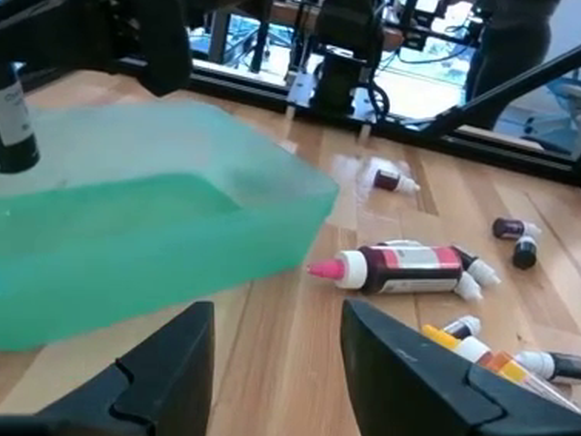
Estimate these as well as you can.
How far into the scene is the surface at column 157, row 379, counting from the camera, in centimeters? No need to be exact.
about 7 centimeters
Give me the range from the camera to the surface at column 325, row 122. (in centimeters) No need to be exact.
about 73 centimeters
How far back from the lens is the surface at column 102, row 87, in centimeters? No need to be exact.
about 65 centimeters
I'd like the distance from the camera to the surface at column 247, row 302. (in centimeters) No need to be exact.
about 34 centimeters
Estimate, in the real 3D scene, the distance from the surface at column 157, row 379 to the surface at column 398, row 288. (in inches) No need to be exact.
about 13 inches
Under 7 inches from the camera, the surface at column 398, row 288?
no
